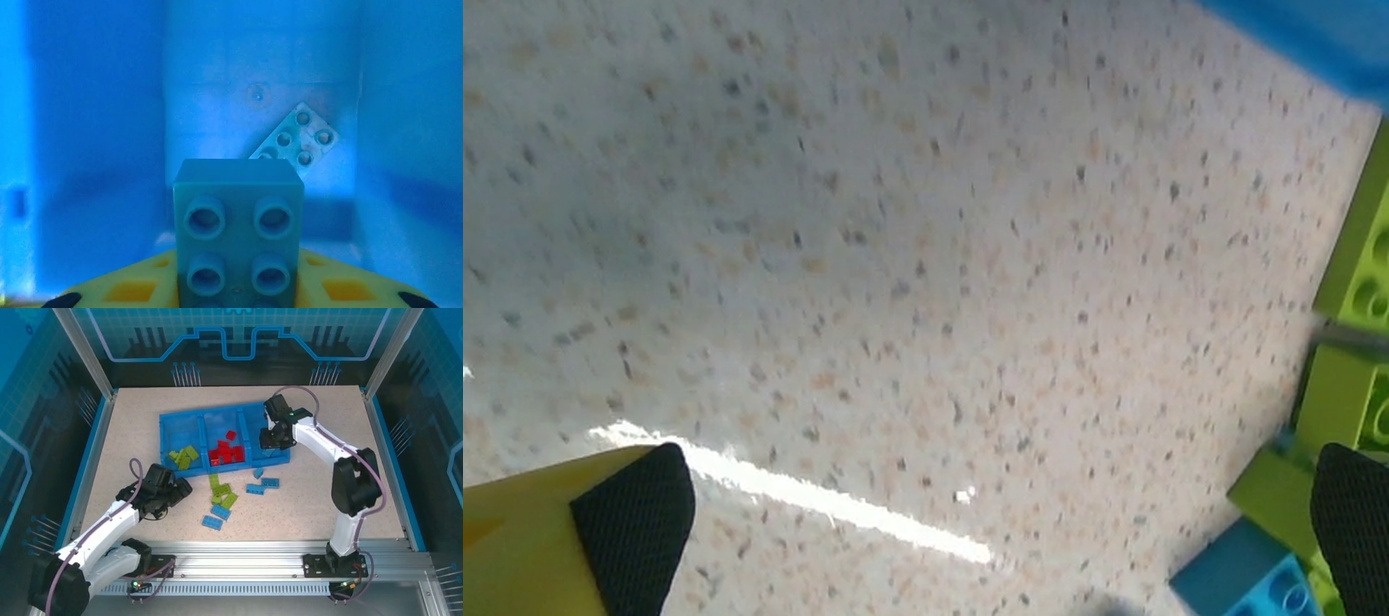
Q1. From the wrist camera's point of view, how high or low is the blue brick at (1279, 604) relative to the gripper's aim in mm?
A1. 103 millimetres down

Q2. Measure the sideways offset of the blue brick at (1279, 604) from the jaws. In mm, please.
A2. 79 millimetres to the right

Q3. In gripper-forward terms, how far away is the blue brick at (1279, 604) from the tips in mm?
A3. 51 millimetres

